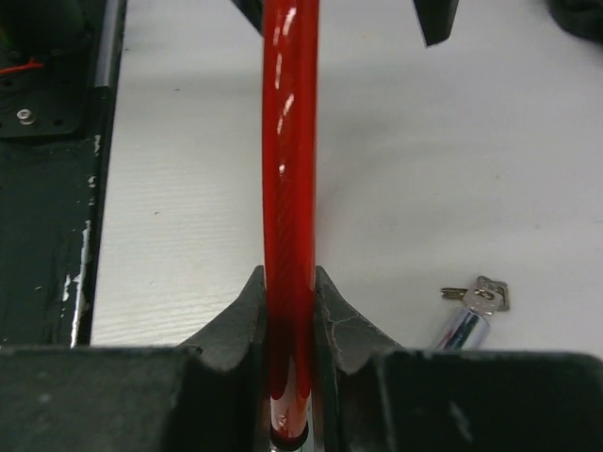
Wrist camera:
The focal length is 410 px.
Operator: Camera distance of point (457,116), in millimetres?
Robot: 313 millimetres.
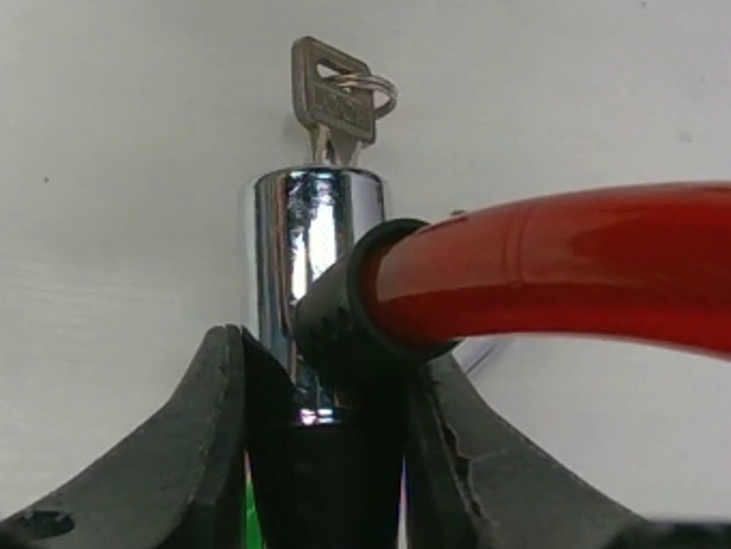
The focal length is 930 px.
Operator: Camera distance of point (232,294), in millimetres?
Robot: 214 millimetres.
